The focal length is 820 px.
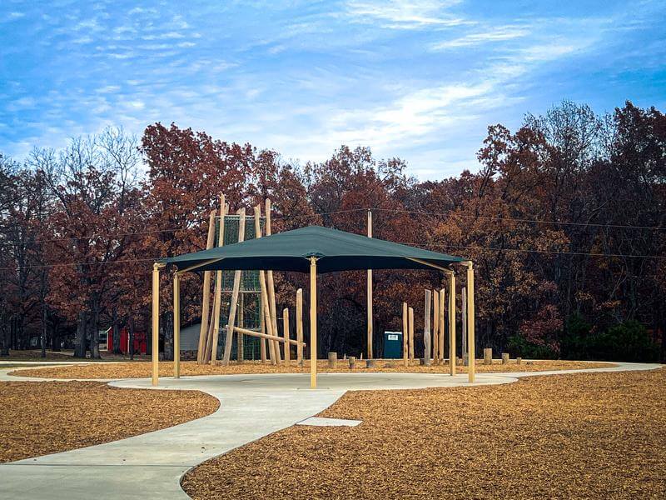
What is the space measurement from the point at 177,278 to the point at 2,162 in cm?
3413

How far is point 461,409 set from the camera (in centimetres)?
1220

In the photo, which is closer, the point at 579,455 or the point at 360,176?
the point at 579,455

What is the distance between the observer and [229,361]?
27.0 meters

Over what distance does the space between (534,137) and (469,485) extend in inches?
1500

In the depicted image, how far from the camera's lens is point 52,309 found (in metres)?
52.2

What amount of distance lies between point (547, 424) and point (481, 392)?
452 centimetres

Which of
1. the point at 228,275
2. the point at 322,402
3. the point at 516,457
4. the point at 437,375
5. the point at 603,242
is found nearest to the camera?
the point at 516,457

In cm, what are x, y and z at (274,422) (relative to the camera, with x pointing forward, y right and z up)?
(1065, -76, -223)

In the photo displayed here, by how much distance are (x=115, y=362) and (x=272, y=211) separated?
56.6 feet

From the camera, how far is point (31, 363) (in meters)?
32.7

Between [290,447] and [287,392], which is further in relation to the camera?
[287,392]

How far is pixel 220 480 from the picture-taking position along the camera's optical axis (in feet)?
22.4

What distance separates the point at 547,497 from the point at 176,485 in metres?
2.88

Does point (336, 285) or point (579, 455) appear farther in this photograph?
point (336, 285)

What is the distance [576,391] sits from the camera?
15.5 meters

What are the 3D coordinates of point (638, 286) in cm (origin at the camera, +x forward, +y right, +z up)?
(4262, 1589, -188)

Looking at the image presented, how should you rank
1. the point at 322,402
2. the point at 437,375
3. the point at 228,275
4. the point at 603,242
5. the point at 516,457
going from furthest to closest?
1. the point at 603,242
2. the point at 228,275
3. the point at 437,375
4. the point at 322,402
5. the point at 516,457

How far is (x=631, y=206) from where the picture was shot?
41.7 m

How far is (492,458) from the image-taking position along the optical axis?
26.0 ft

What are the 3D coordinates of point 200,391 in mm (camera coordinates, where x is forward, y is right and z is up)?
(15516, -2510, -2667)

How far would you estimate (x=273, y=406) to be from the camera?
12.6 metres

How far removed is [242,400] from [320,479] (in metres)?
6.79
